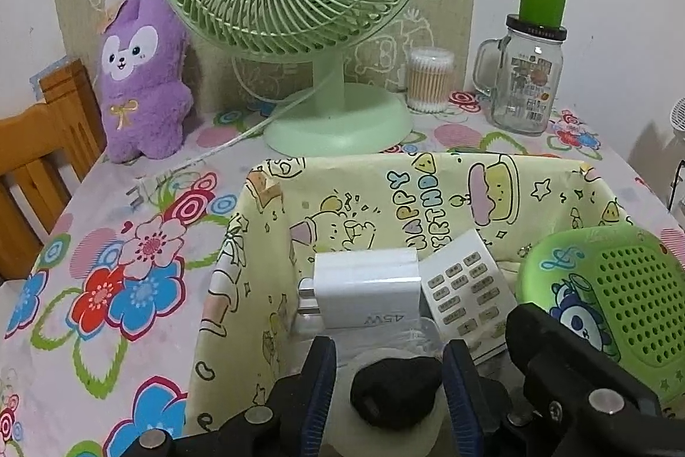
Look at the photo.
Query: What width must the gripper clear to close on the black key fob?
Result: About 29 mm.
Query: How wide does the small white remote measure?
Result: About 44 mm.
Query: Work out how far the green panda case is from the camera's viewpoint.
Result: About 102 mm.
Query: Which is further off, the white charger or the flowered counter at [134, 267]?
Result: The flowered counter.
Query: Looking at this photo, what's the depth of the yellow box?
Result: About 164 mm.
